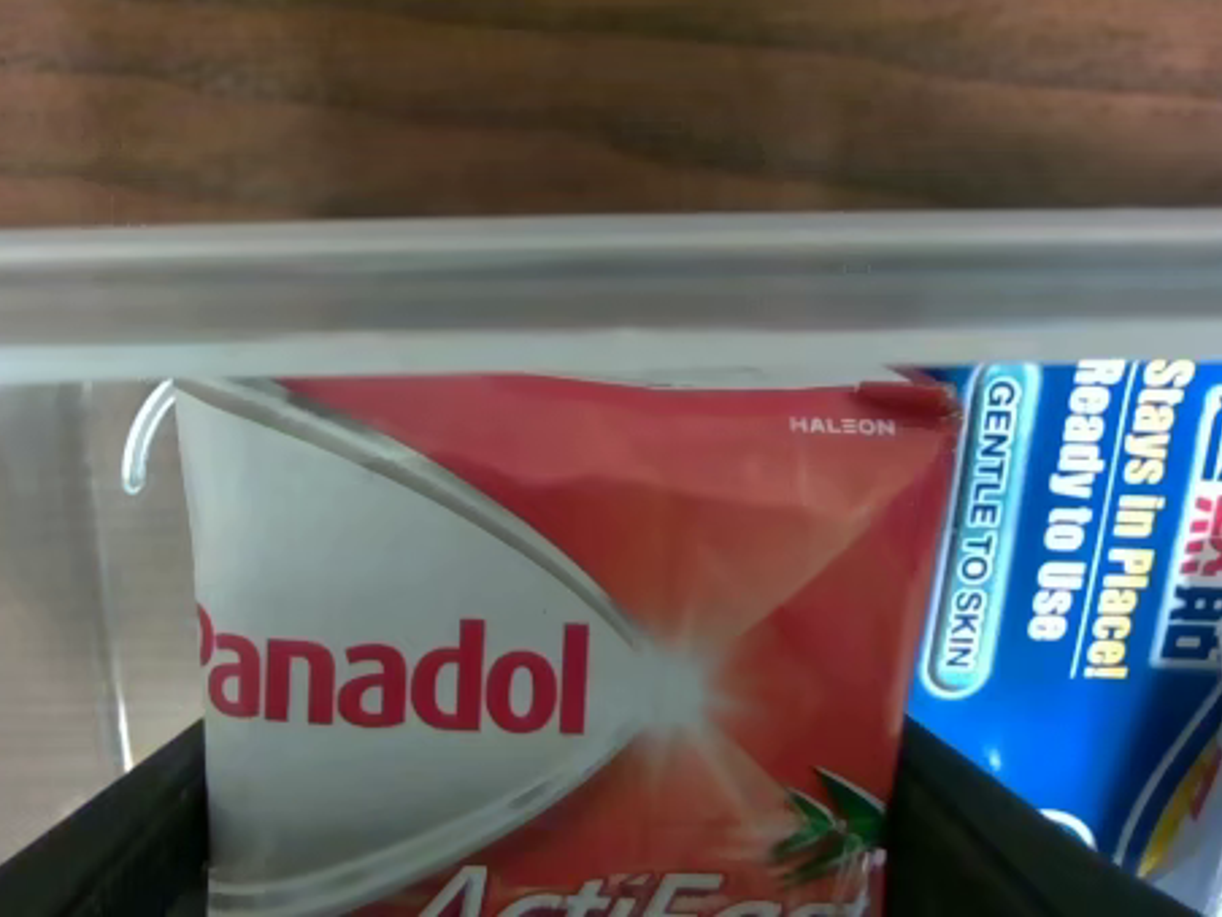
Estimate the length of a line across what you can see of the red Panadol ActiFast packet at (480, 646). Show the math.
Actual size: about 5.9 cm
Edges: (201, 646), (912, 646)
Size in the image = 912 - 201 = 711 px
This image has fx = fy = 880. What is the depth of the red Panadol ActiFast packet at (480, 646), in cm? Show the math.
Distance from the camera = focal length * actual size / size in the image = 880 * 5.9 / 711 = 7.3 cm
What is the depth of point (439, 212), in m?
0.13
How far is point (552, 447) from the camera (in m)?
0.07
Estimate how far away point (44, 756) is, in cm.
15.1
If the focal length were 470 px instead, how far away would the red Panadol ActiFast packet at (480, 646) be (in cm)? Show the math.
Distance from the camera = focal length * actual size / size in the image = 470 * 5.9 / 711 = 3.9 cm
